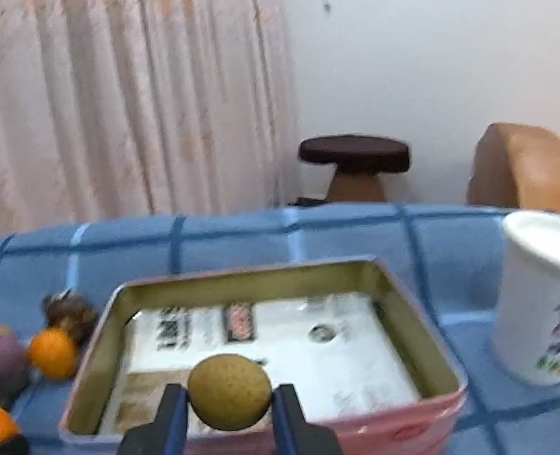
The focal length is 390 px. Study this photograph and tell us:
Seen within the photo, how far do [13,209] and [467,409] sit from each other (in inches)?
49.44

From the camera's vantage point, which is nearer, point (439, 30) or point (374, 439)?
point (374, 439)

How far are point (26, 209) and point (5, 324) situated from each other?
963 mm

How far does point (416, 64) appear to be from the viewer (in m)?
2.123

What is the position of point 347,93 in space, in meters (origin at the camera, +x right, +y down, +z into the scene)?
(0.450, -0.884, 2.384)

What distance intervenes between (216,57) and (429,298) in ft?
6.158

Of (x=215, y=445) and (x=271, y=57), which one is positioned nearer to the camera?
(x=215, y=445)

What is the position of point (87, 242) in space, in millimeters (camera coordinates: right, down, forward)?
(-184, 9, 338)

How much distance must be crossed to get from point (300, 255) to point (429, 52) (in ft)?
7.384

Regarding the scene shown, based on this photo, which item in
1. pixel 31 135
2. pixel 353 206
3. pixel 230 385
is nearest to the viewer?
pixel 230 385

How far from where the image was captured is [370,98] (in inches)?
91.98

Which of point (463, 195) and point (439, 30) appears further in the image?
point (463, 195)

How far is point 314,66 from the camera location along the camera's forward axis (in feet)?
7.846

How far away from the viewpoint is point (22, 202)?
1042 millimetres

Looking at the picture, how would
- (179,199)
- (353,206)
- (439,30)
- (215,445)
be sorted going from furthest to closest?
(439,30), (179,199), (353,206), (215,445)

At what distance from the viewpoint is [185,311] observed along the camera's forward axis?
28.8cm

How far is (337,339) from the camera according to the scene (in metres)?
0.267

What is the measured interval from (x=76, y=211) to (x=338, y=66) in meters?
1.838

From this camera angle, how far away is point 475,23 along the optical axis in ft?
6.052

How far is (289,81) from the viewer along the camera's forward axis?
2.412 meters

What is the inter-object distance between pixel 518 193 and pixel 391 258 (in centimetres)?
88.4

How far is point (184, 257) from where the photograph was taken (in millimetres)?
325

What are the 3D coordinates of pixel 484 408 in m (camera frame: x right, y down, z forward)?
(0.133, 0.104, 0.197)
